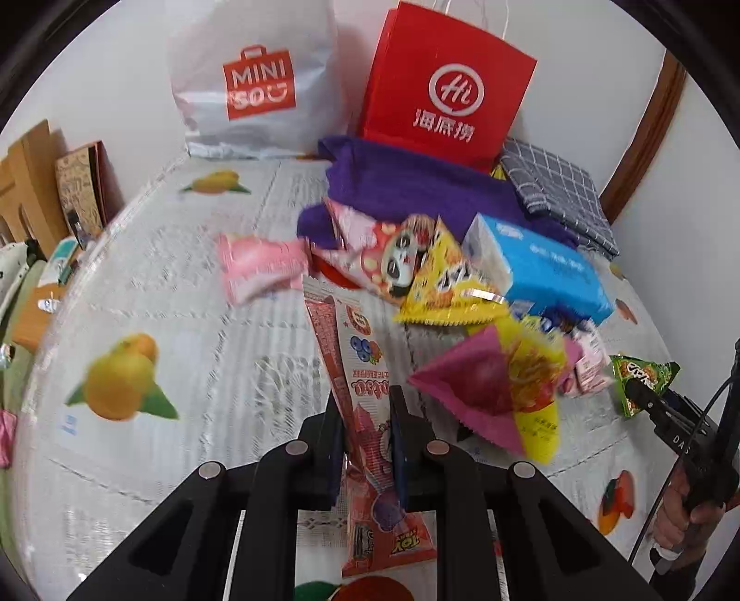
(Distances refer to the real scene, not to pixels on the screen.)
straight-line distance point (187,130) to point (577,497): 59.7 centimeters
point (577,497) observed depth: 13.5 centimeters
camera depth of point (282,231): 23.6 centimeters
